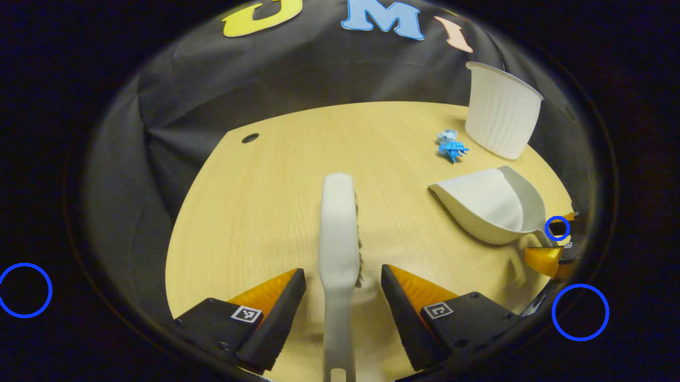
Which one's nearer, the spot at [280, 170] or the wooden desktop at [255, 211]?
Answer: the wooden desktop at [255, 211]
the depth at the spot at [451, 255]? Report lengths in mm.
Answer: 161 millimetres
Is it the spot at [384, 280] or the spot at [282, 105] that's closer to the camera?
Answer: the spot at [384, 280]
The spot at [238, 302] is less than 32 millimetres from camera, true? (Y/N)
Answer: N
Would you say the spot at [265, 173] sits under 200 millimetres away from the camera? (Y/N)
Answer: N
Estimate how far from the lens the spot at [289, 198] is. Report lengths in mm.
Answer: 244 millimetres
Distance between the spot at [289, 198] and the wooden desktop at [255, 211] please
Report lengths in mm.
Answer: 58 millimetres
